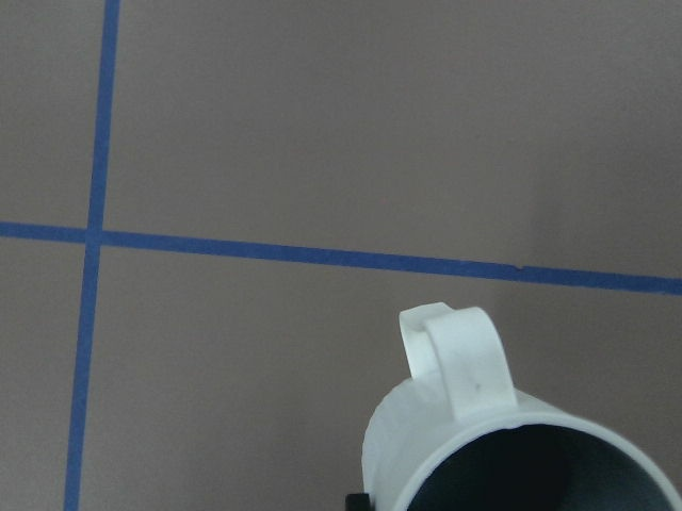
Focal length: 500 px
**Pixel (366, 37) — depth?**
About 308mm

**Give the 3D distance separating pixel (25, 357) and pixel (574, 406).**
About 345mm

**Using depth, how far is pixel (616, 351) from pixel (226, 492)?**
About 252mm

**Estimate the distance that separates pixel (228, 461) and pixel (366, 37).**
About 278mm

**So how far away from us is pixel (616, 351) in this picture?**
About 295mm

